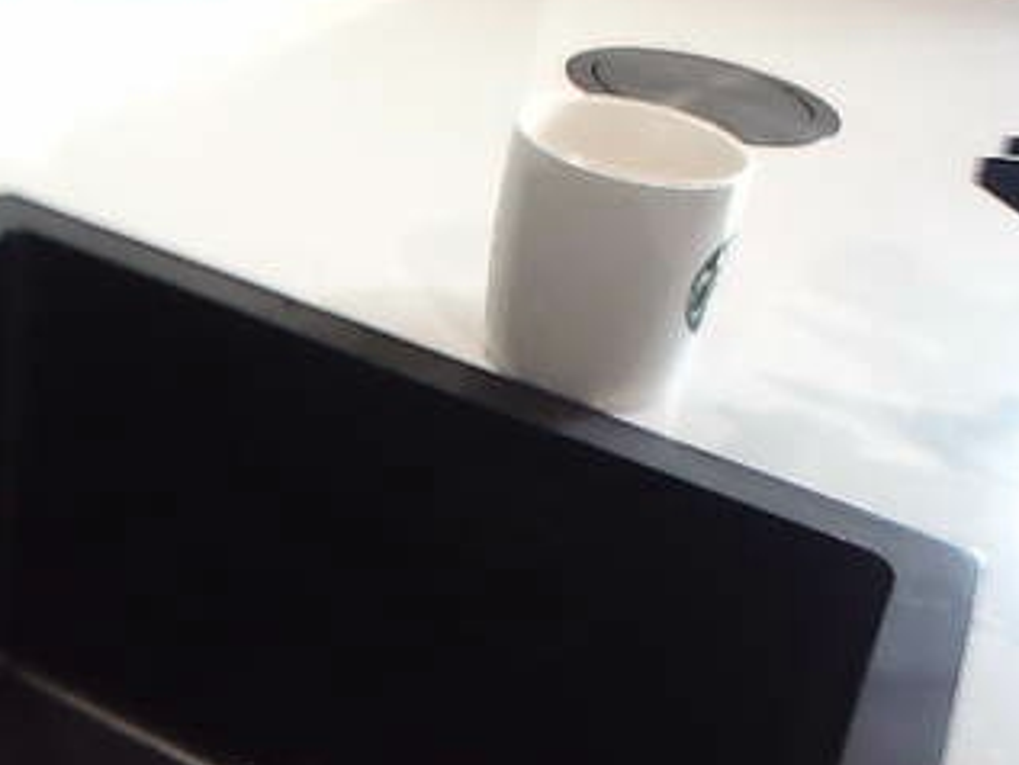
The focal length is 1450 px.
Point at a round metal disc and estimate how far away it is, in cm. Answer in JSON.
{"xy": [773, 114], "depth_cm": 87.4}
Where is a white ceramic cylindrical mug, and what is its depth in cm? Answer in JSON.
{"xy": [622, 197], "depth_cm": 49.3}
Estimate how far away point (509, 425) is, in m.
0.50
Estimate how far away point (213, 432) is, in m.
0.56
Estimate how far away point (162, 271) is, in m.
0.56
